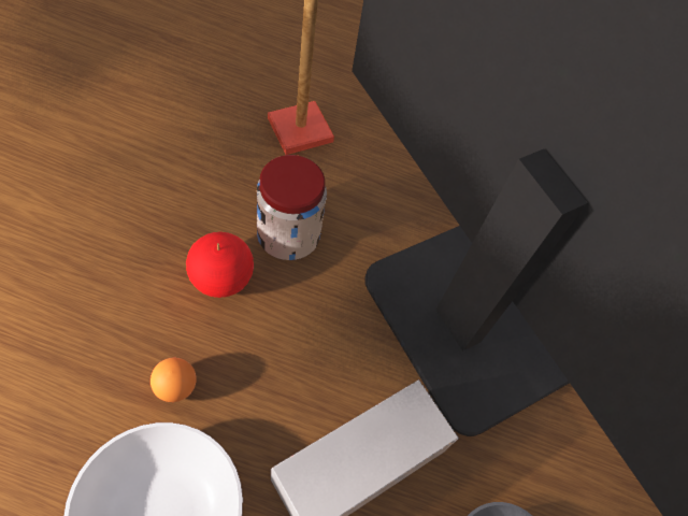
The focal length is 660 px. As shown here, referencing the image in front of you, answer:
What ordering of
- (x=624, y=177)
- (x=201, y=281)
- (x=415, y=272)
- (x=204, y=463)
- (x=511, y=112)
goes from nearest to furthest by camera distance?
1. (x=624, y=177)
2. (x=511, y=112)
3. (x=204, y=463)
4. (x=201, y=281)
5. (x=415, y=272)

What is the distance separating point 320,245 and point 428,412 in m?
0.239

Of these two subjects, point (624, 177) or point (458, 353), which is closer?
point (624, 177)

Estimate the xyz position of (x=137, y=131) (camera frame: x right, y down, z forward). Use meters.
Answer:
(-0.254, -0.155, 0.812)

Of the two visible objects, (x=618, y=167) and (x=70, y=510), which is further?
(x=70, y=510)

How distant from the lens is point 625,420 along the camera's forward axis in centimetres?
53.9

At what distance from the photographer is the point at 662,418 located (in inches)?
19.55

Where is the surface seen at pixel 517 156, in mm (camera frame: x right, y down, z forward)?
(143, -84, 536)

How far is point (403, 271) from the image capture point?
2.447 feet

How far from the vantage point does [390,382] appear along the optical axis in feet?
2.262

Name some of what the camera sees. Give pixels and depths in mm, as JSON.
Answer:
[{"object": "box", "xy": [363, 456], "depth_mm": 595}, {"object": "ball", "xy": [173, 380], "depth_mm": 623}, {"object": "monitor", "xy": [616, 228], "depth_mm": 465}, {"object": "jar", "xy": [290, 206], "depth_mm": 655}]

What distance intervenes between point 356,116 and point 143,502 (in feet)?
1.723

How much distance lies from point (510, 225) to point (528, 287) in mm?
85

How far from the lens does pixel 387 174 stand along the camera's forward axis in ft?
2.702

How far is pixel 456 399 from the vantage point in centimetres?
67.8

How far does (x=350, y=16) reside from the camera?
3.144 feet

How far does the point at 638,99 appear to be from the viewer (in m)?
0.406

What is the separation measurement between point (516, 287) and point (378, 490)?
0.719ft
